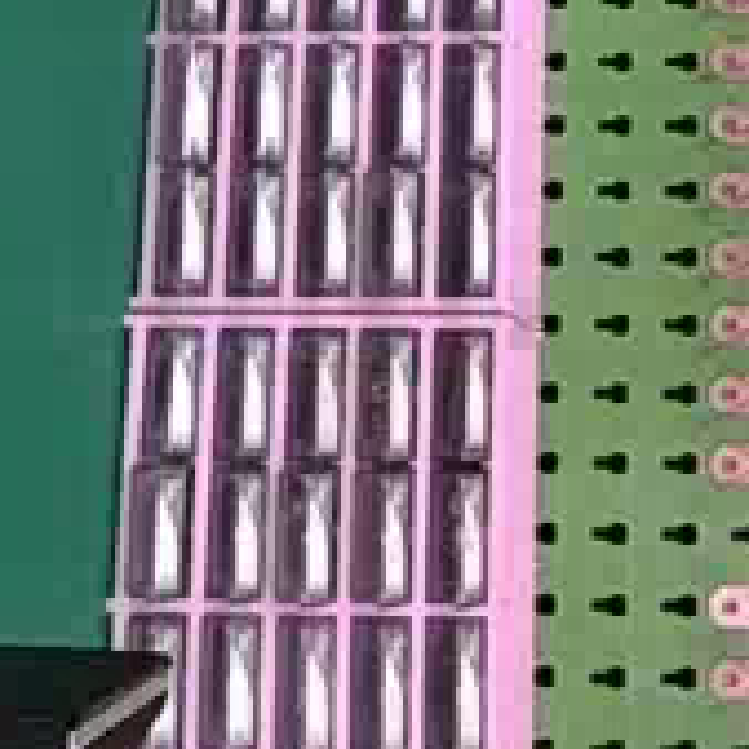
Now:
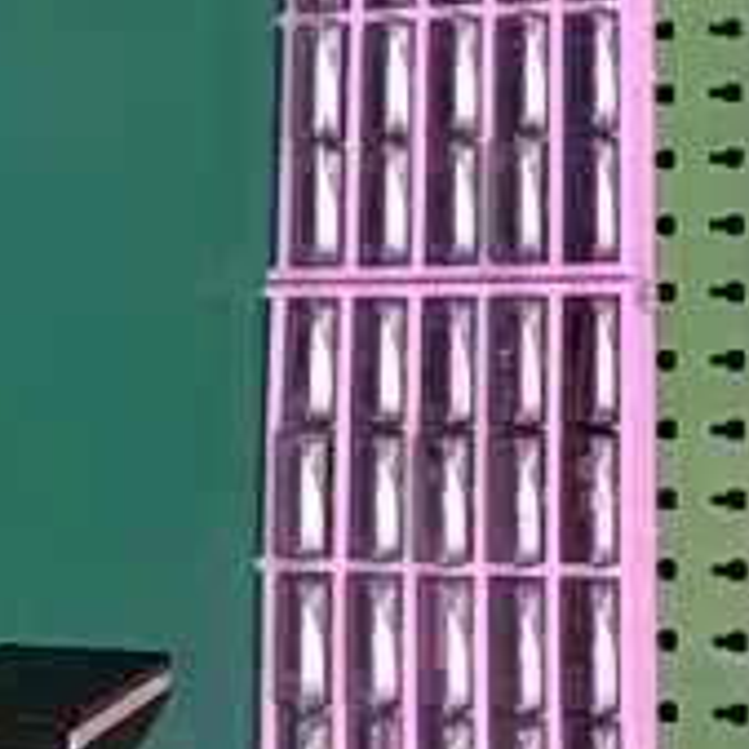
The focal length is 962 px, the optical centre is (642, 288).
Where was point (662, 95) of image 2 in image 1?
[552, 126]
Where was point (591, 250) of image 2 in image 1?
[465, 285]
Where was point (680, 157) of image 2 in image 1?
[568, 189]
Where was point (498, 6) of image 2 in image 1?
[378, 34]
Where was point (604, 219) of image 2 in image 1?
[479, 254]
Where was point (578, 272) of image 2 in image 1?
[452, 307]
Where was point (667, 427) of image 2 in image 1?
[548, 461]
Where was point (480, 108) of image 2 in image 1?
[356, 137]
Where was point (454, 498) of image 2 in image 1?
[317, 536]
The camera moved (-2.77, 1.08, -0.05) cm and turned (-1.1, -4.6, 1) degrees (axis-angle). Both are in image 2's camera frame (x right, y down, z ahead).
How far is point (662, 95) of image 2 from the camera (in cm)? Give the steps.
Same point in image 1: (552, 126)
Lens distortion: small
With the camera's turn undone = (552, 126) rotated by (1.1, 4.6, -1) degrees = (626, 109)
Disparity in x = 626 - 662 = -36 px
Pixels from centre = 626 - 642 = -16 px
Depth = (focal length · move right - pixels from centre · move ahead) / disparity = (962 · (-2.77) - (-16) · (-0.05)) / (-36) = (-2664.74 - 0.8) / (-36) = -2665.54 / (-36) = 74.0 cm
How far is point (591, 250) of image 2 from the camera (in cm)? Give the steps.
Same point in image 1: (465, 285)
Lens distortion: small
With the camera's turn undone = (465, 285) rotated by (1.1, 4.6, -1) degrees = (544, 269)
Disparity in x = 544 - 591 = -47 px
Pixels from centre = 544 - 642 = -98 px
Depth = (focal length · move right - pixels from centre · move ahead) / disparity = (962 · (-2.77) - (-98) · (-0.05)) / (-47) = (-2664.74 - 4.9) / (-47) = -2669.64 / (-47) = 56.8 cm
